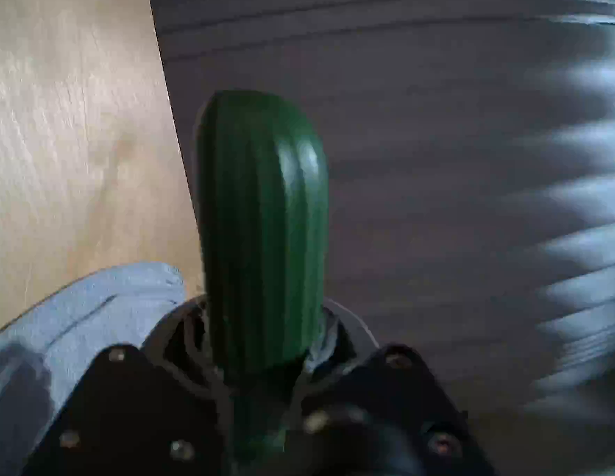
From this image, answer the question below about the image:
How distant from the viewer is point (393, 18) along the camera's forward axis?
0.953 meters

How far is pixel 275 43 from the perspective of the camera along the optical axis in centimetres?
95.2

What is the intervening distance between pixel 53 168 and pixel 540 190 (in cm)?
154.8

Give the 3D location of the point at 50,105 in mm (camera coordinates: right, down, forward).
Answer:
(-179, -90, 198)

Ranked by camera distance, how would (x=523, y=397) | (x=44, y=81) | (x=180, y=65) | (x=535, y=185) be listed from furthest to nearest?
(x=523, y=397), (x=535, y=185), (x=180, y=65), (x=44, y=81)

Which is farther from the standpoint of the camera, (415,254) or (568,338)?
(568,338)

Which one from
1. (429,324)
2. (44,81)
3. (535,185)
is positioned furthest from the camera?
(429,324)

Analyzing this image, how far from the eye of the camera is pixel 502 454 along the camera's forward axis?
1716mm

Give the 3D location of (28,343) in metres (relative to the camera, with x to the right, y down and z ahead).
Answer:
(-0.156, 0.065, 0.167)

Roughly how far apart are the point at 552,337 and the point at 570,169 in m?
0.847

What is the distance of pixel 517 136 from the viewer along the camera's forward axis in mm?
1182

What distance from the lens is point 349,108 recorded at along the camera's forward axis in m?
1.071

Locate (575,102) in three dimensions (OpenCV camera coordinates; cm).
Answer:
(101.9, -48.2, 114.8)

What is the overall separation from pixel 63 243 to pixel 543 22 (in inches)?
57.32

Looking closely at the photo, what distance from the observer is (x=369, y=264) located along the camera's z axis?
4.363ft

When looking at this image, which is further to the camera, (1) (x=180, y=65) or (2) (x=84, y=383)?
(1) (x=180, y=65)

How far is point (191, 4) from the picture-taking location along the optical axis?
0.867 m

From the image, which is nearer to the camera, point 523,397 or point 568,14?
point 568,14

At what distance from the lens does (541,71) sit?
108.1 cm

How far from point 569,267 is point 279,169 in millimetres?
1839

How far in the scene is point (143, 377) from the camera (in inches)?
2.88

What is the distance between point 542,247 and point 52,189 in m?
1.671

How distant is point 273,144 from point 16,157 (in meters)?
0.196
